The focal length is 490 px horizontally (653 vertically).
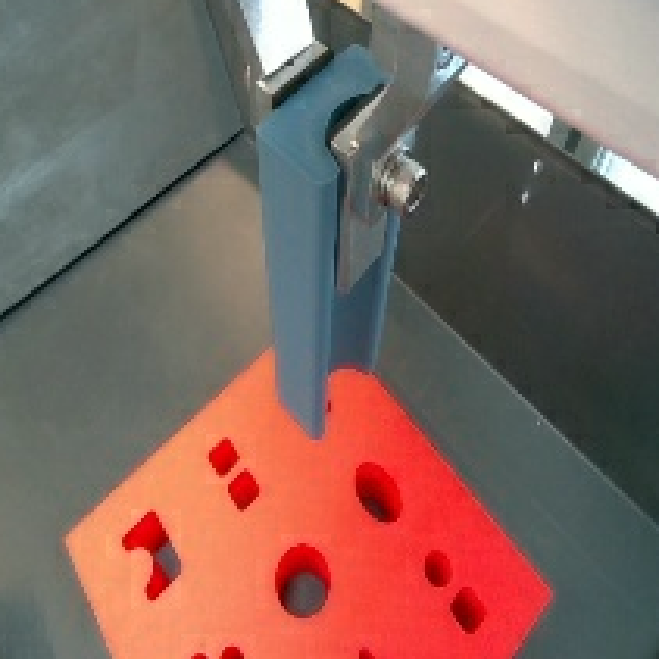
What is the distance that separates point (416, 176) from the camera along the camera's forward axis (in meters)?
0.12

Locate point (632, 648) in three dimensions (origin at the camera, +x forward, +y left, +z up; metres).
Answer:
(0.347, -0.208, -0.165)

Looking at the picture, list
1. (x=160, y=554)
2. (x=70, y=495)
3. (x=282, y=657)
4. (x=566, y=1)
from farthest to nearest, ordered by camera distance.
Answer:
(x=70, y=495)
(x=160, y=554)
(x=282, y=657)
(x=566, y=1)

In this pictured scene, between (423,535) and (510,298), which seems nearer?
(423,535)

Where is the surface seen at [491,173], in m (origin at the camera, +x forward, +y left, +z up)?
(0.369, -0.120, 0.087)

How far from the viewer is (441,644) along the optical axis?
0.977 ft

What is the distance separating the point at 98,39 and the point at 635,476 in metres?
0.58

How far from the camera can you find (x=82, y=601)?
1.136ft

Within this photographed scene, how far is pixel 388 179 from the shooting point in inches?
4.66

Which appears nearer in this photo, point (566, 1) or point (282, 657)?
point (566, 1)

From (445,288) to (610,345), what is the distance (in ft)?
0.46

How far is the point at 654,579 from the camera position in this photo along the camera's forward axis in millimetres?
368

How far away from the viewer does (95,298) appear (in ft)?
1.54

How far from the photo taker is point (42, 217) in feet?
1.54

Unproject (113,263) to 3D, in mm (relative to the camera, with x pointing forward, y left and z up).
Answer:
(488, 222, 51)

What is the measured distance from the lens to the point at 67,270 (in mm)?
483

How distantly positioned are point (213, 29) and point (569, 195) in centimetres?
41.6

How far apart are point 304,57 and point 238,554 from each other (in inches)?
10.13

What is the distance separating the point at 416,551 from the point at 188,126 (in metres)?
0.42

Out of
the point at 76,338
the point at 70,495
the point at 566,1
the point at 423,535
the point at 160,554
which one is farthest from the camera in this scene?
the point at 76,338

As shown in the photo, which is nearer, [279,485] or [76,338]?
[279,485]

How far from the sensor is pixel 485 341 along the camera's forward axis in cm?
44.2

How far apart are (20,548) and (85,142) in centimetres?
30.3
